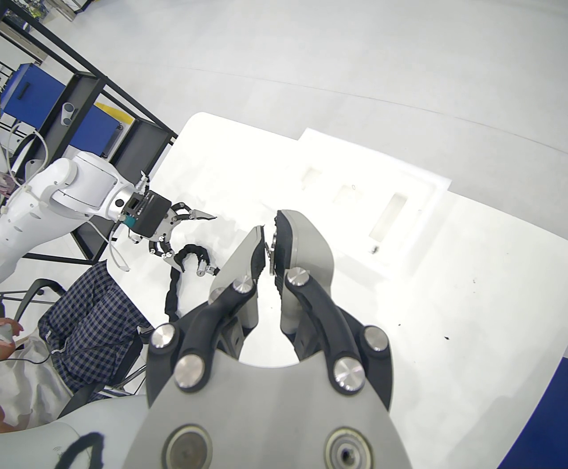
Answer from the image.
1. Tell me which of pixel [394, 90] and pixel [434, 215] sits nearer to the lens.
Pixel [434, 215] sits closer.
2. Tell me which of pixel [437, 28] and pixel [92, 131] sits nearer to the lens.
Pixel [437, 28] sits closer.
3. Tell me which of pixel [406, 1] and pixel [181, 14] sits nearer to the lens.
Pixel [406, 1] sits closer.
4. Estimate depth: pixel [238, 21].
Pixel [238, 21] sits about 178 centimetres away.
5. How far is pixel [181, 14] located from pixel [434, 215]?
My estimate is 328 centimetres.
